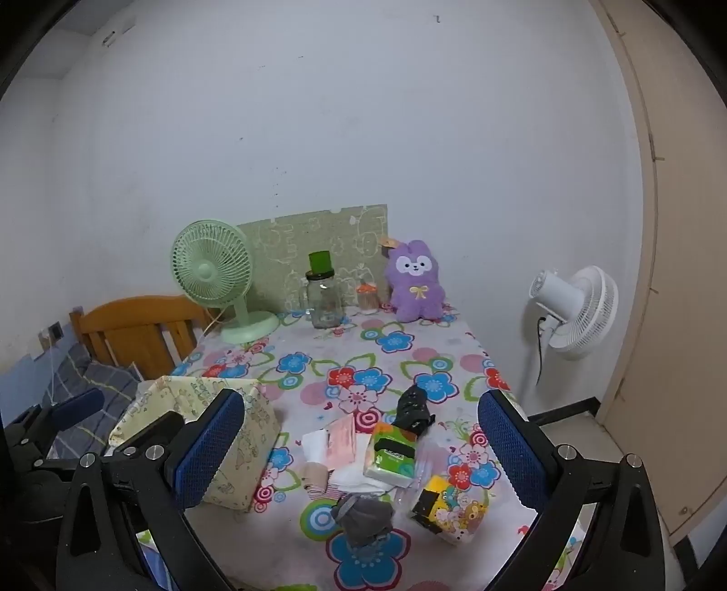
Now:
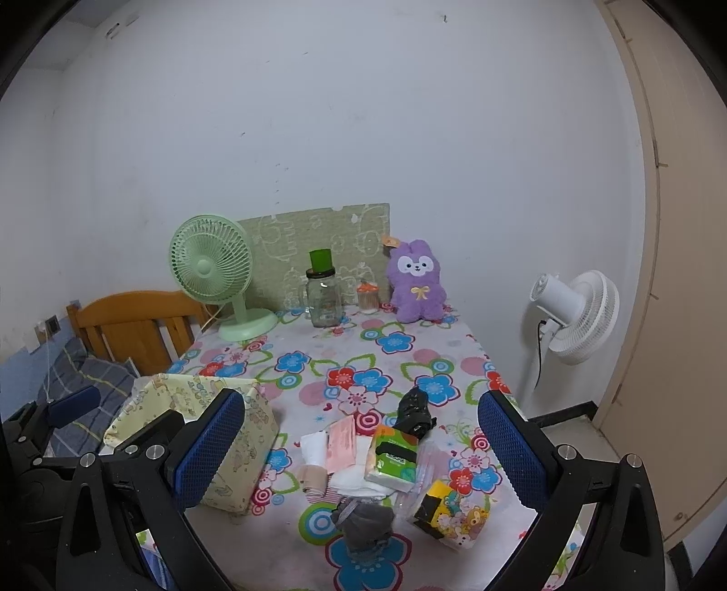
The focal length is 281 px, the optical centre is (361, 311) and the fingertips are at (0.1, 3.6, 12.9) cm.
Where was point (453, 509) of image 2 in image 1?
[451, 504]
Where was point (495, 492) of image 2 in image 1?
[494, 487]
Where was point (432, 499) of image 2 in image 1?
[430, 493]
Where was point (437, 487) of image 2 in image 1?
[435, 481]
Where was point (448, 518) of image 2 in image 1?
[446, 512]
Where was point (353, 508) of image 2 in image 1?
[352, 504]
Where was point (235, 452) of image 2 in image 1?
[236, 450]
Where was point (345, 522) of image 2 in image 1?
[345, 518]
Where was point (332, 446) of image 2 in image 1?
[333, 444]
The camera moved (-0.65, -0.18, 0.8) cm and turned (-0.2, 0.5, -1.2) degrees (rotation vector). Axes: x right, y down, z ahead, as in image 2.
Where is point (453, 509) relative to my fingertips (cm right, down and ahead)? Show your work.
Match in image 1: (451, 504)
Lens distortion: too large to triangulate
Estimated depth ≈ 20.7 cm
Right of the camera ≈ 8.8 cm
Down from the camera ≈ 18.9 cm
From the fingertips = (right, down, depth) - fingertips = (8.8, 18.9, 20.7) - (0.1, 3.6, 12.9) = (8.7, 15.3, 7.8) cm
Would the fingertips close on that exact spot? no
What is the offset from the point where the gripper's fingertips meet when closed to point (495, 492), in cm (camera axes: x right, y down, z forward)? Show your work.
Match in image 1: (494, 487)
Lens distortion: too large to triangulate
Estimated depth ≈ 24.3 cm
Right of the camera ≈ 15.3 cm
Down from the camera ≈ 20.5 cm
From the fingertips = (right, down, depth) - fingertips = (15.3, 20.5, 24.3) - (0.1, 3.6, 12.9) = (15.2, 16.9, 11.4) cm
Would the fingertips close on that exact spot? no
